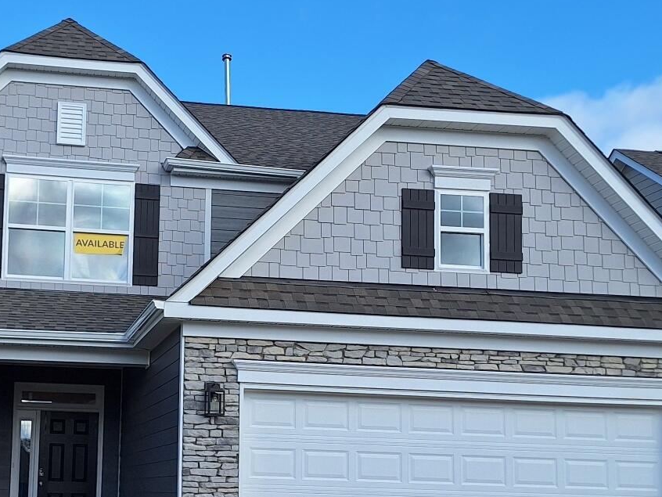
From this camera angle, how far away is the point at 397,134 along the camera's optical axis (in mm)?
12904

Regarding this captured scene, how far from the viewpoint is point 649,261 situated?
13346 mm

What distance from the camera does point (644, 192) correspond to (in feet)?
69.8

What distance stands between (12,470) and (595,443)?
298 inches

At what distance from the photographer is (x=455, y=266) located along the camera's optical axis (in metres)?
12.8

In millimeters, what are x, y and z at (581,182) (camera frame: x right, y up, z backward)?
(2940, 751, -13354)

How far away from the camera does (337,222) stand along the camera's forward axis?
12.4 metres

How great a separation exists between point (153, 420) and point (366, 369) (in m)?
2.78

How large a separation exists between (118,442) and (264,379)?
14.7 feet

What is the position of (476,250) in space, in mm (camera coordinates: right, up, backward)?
(1677, -51, -12939)

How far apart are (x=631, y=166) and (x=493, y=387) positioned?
34.6ft

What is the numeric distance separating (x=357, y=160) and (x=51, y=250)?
460 cm

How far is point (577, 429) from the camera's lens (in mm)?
12246

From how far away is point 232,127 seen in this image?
1758cm

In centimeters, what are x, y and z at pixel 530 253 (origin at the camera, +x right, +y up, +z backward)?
(232, -9, -1303)

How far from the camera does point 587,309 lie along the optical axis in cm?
1258

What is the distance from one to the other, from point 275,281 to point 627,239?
173 inches

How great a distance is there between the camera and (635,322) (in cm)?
1246
